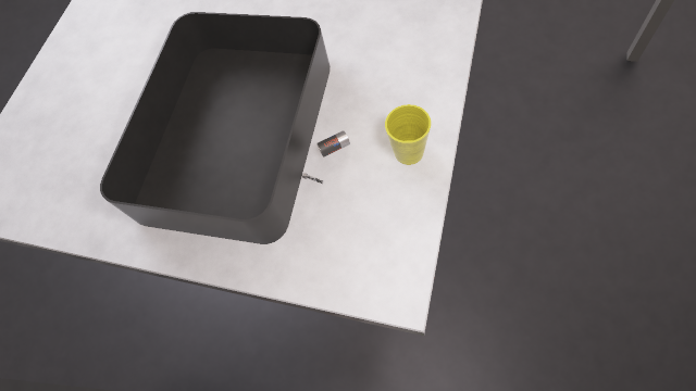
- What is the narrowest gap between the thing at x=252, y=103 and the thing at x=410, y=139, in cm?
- 13 cm
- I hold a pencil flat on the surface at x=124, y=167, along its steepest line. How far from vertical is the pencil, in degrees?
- 0 degrees
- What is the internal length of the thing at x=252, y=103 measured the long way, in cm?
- 37 cm
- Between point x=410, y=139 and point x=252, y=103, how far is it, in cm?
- 30 cm
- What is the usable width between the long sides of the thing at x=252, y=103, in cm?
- 27 cm
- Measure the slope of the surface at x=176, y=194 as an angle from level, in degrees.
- 0 degrees
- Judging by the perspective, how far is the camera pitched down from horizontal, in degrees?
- 63 degrees
